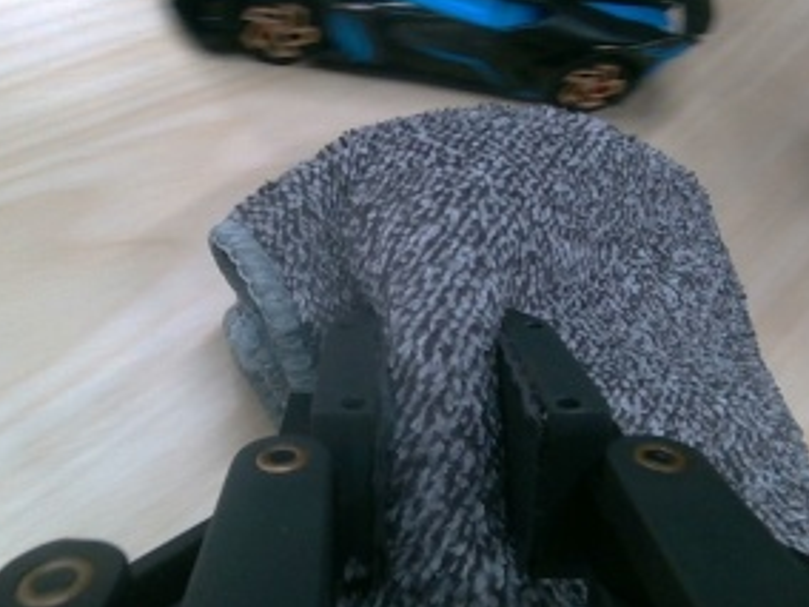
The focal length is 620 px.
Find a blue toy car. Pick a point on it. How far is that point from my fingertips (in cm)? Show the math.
Where the fingertips would meet: pixel (428, 363), depth ≈ 11.4 cm
Blue toy car: pixel (536, 41), depth ≈ 16.2 cm
Forward = object depth - fingertip depth = 16.2 - 11.4 = 4.8 cm
Right of the fingertips ≈ 3.3 cm
Down from the fingertips ≈ -8.1 cm
Total distance = sqrt(forward^2 + right^2 + down^2) = sqrt(4.8^2 + 3.3^2 + (-8.1)^2) = 10.0 cm
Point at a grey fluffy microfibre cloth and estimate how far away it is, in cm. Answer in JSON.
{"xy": [471, 215], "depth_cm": 8.7}
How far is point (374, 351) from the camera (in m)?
0.079
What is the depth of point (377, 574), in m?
0.073
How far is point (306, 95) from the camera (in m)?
0.161
